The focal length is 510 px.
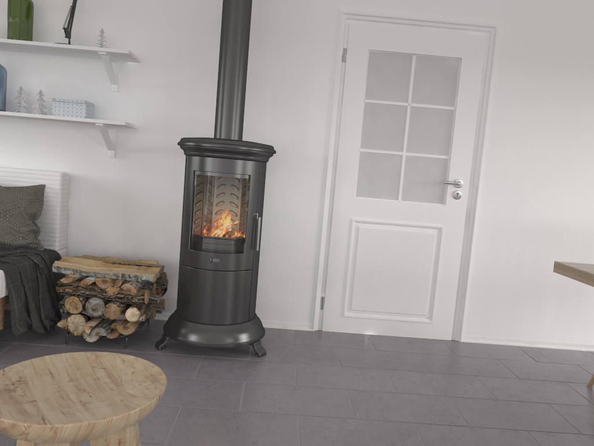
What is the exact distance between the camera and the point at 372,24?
10.8 feet

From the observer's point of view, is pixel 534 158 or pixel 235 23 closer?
pixel 235 23

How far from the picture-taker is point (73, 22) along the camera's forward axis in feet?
10.5

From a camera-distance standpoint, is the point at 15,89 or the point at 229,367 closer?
the point at 229,367

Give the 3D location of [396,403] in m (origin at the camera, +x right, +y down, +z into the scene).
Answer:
(0.47, 0.85, 2.43)

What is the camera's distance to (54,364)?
140cm

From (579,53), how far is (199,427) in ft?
10.4

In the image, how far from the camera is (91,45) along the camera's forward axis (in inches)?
127

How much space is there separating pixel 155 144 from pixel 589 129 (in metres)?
2.82

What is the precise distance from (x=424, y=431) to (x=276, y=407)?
639 mm

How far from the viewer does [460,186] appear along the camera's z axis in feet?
11.0

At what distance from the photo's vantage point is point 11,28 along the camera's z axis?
228 inches

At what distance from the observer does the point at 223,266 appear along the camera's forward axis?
9.13 ft

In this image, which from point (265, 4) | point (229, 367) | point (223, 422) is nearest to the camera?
point (223, 422)

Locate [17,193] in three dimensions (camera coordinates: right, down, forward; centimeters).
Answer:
(-163, -17, 300)

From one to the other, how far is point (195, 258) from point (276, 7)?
5.43 feet

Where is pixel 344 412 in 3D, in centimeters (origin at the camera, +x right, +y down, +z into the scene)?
(21, 84, 229)

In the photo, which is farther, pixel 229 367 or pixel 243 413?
pixel 229 367

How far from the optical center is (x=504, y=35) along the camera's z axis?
10.8ft

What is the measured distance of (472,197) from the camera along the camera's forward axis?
3.39 metres

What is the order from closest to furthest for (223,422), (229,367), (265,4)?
(223,422) → (229,367) → (265,4)

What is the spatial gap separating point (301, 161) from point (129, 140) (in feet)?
3.65

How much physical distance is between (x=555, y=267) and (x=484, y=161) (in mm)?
1260
